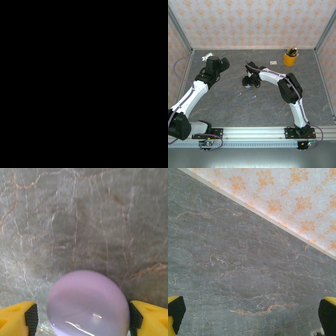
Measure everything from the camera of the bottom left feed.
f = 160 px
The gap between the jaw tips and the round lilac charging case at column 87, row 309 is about 1.5 cm.
